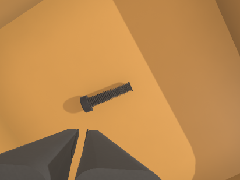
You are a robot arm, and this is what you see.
Q1. Please verify whether the lens is less than 100 mm from the point at (179, 114).
A1. no

Q2. how far is it the bin at (114, 36) to the point at (179, 114)
A2. ~96 mm

Q3. What is the depth value of the bin at (114, 36)?
A3. ~215 mm

Q4. Tell me how far into the scene the point at (215, 48) sits, measured from the camera.
A4. ~223 mm

Q5. Let me check the distance from the point at (60, 101) to the bolt at (103, 97).
A5. ~44 mm

